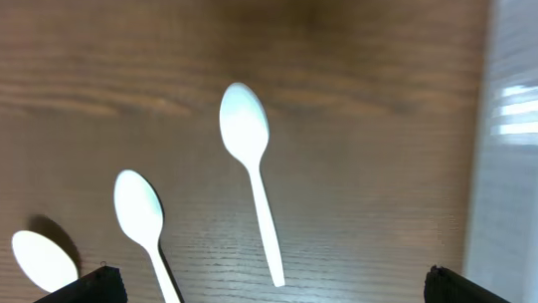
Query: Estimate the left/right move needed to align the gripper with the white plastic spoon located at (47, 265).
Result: Left by 18.5 cm.
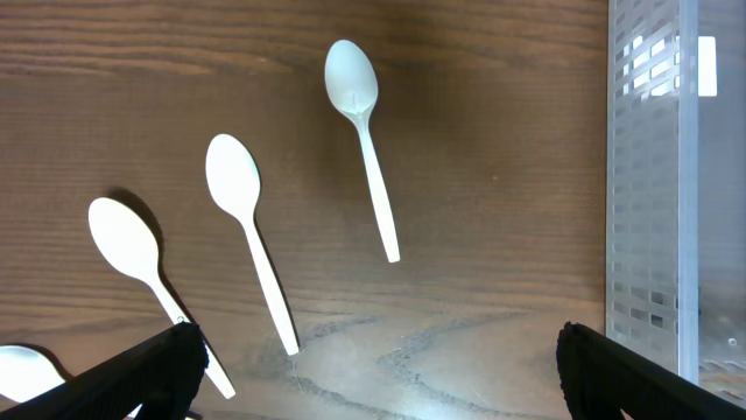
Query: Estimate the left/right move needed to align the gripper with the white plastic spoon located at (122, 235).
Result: Left by 18.1 cm.
